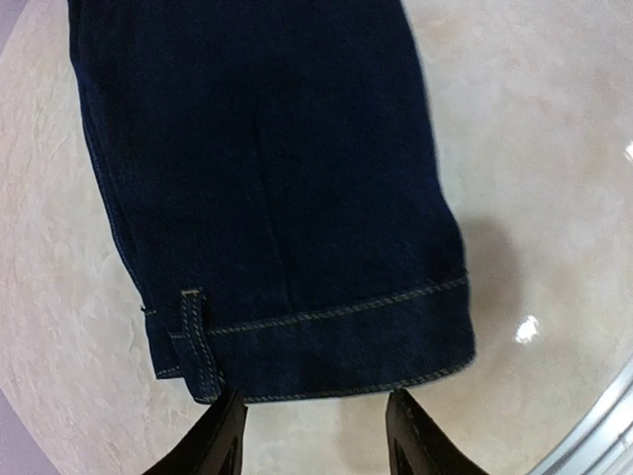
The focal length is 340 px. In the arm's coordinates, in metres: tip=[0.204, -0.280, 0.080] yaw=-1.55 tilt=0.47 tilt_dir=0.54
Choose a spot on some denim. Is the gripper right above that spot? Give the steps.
Denim: pixel (258, 133)
Where the gripper would land: (340, 355)
Error right in the picture ≈ -0.043 m
Error up in the picture ≈ 0.099 m
Picture right, in the arm's axes = (cos(yaw), sin(yaw)) = (cos(-1.55), sin(-1.55)) = (0.021, -1.000)
Picture up, in the arm's axes = (-sin(yaw), cos(yaw)) = (1.000, 0.021)
Move = error right × picture right + error up × picture up = -0.043 × (0.021, -1.000) + 0.099 × (1.000, 0.021) = (0.098, 0.045) m
Target = tip + move = (0.204, -0.280) + (0.098, 0.045) = (0.302, -0.235) m
Distance to move = √(0.098² + 0.045²) = 0.108 m
Lined up (within 0.02 m)? 0.108 ≥ 0.02, so no
